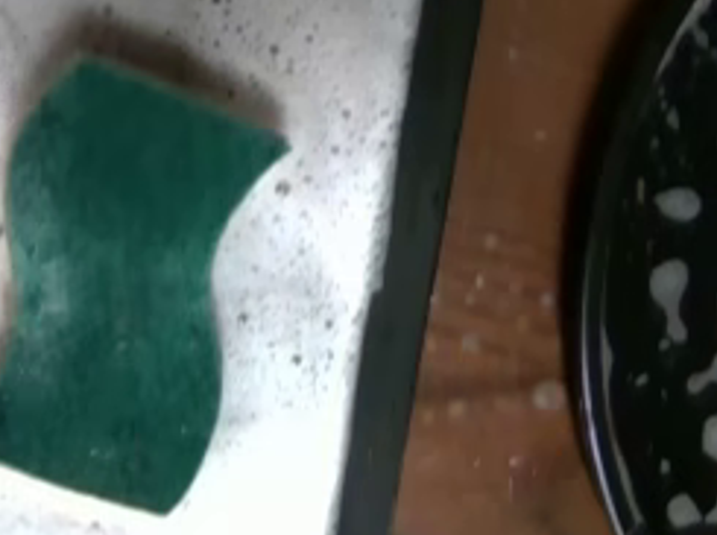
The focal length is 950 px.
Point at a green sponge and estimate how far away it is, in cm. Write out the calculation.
Pixel: (133, 171)
Edges: (64, 486), (164, 90)
Apparent size = √((164 - 64)² + (486 - 90)²) = 408 px
True size ≈ 11.2 cm
Distance from the camera = focal length · true size / apparent size = 950 · 11.2 / 408 = 26.1 cm
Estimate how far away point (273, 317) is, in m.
0.289
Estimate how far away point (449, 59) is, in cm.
29.5
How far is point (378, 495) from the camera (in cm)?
29.9
